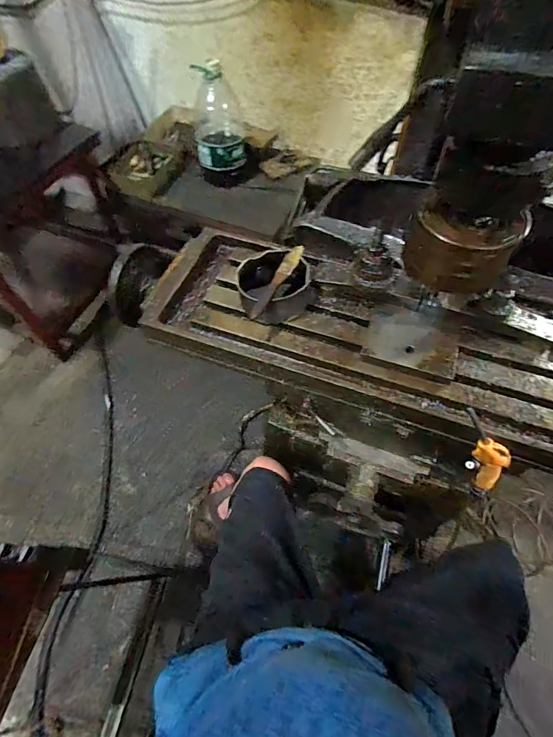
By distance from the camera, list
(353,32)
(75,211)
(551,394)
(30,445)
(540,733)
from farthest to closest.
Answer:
(75,211)
(30,445)
(353,32)
(540,733)
(551,394)

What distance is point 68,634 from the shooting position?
112.3 centimetres

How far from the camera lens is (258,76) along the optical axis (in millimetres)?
1539

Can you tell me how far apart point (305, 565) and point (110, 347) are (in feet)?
4.276

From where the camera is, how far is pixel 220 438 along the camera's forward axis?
4.779 feet

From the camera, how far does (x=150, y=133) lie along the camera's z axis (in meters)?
1.685

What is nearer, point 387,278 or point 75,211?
point 387,278

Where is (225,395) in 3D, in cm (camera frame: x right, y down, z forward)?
(-19.2, 10.3, 148.3)

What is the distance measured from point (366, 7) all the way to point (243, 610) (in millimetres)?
1738

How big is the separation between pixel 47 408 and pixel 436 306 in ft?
5.099

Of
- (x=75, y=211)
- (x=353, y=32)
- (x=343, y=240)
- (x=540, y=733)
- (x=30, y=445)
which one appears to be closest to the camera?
(x=343, y=240)

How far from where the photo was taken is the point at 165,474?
4.482 feet

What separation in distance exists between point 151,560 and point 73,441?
22.32 inches

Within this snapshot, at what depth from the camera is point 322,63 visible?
4.723 ft

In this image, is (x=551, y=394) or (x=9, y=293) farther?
(x=9, y=293)

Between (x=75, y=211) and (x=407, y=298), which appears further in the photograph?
(x=75, y=211)

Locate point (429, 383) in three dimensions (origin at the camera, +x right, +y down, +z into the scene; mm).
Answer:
(213, 22, 543)

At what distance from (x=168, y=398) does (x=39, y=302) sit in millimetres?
832

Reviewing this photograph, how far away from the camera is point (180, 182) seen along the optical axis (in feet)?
5.093

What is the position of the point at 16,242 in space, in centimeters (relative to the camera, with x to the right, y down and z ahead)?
(-107.0, -51.8, 161.0)

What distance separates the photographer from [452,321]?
0.575 m

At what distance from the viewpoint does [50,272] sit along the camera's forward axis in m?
1.774

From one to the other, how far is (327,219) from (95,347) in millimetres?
1285
